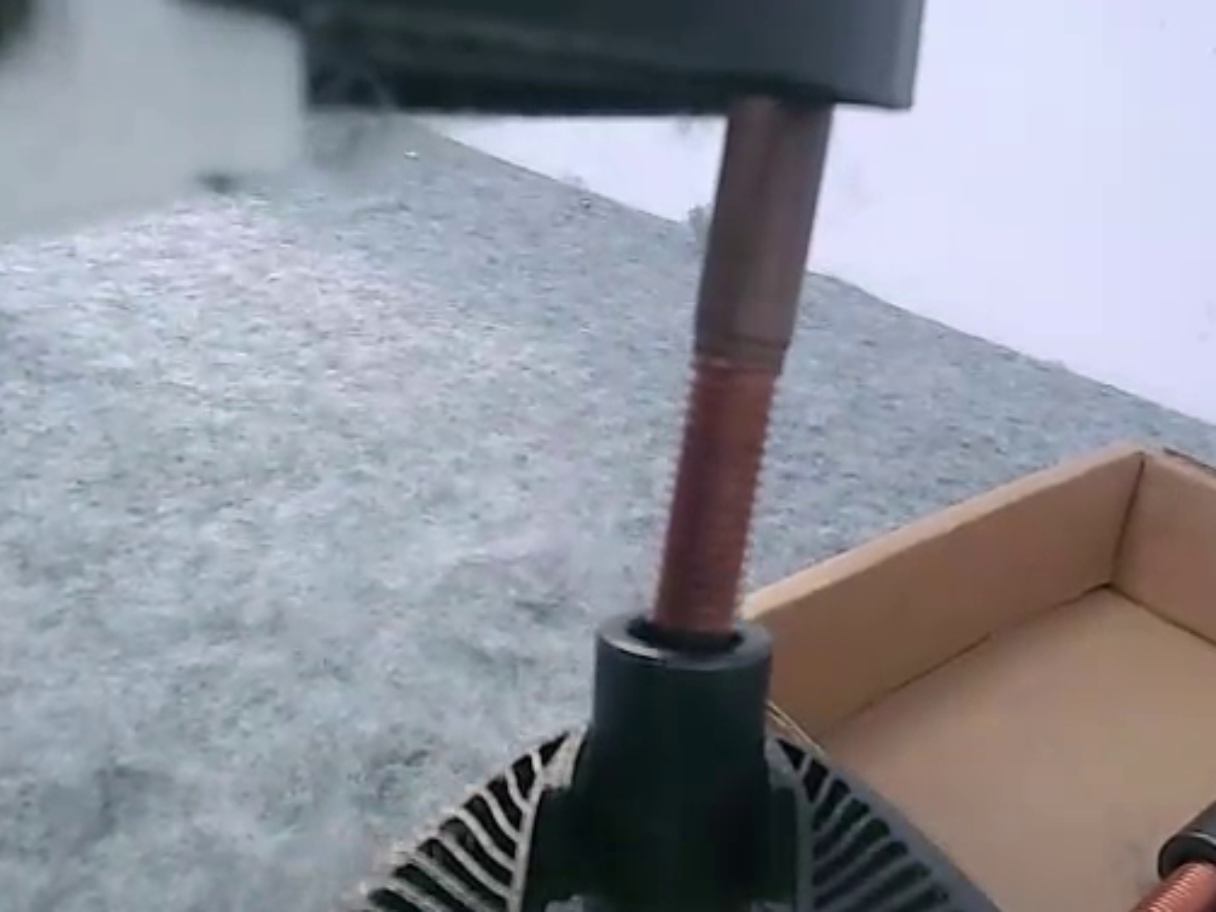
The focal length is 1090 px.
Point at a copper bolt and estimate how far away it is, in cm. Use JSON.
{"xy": [777, 139], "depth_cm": 8.5}
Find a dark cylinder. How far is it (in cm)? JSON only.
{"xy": [670, 787], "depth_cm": 10.7}
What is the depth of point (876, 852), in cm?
10.0
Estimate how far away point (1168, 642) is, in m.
0.276
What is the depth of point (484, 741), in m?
0.206
